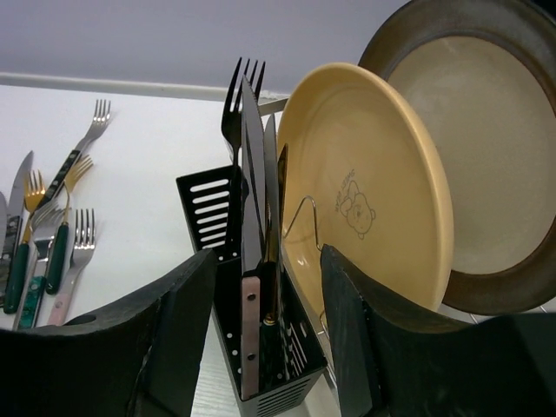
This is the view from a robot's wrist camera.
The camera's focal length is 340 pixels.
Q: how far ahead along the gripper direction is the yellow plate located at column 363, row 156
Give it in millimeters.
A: 100
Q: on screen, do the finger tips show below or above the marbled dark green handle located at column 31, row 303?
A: above
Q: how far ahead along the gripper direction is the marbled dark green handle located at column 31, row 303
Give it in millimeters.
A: 68
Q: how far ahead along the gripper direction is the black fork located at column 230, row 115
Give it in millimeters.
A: 127
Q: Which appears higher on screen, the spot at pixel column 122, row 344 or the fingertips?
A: the fingertips
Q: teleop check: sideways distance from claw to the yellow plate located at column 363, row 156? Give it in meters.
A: right 0.064
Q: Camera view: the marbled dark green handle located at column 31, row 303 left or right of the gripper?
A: left
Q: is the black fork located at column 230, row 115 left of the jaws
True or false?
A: true
